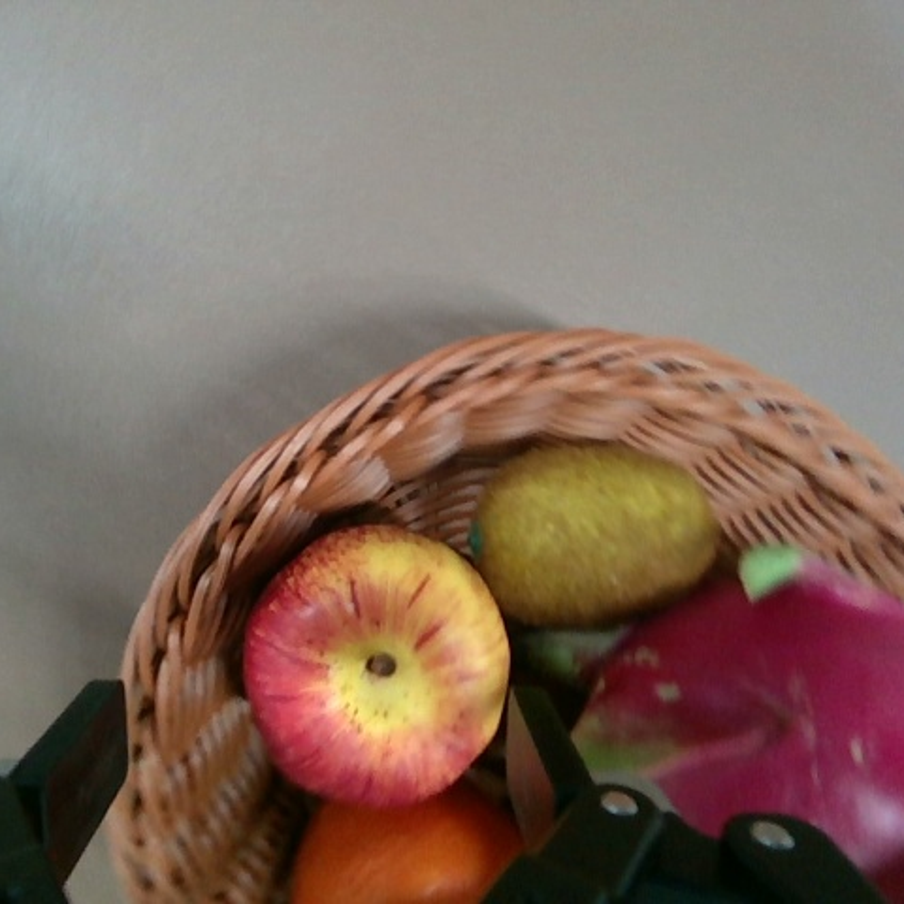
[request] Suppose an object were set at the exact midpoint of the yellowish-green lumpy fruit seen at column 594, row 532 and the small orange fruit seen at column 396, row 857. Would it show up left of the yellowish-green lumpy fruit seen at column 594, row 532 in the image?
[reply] yes
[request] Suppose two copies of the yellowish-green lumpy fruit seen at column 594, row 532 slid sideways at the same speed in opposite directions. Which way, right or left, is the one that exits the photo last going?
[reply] left
